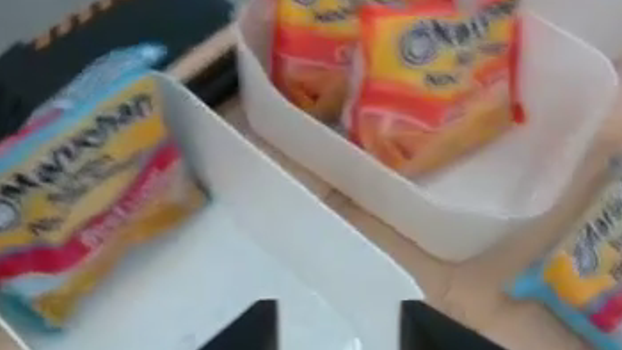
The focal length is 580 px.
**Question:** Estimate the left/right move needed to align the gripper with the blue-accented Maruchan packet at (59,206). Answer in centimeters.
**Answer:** 11.2 cm left

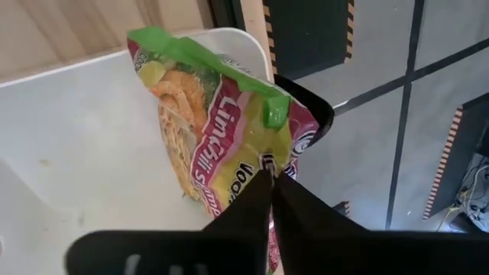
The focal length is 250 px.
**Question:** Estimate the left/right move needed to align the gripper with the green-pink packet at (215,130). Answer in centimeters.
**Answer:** 2.5 cm left

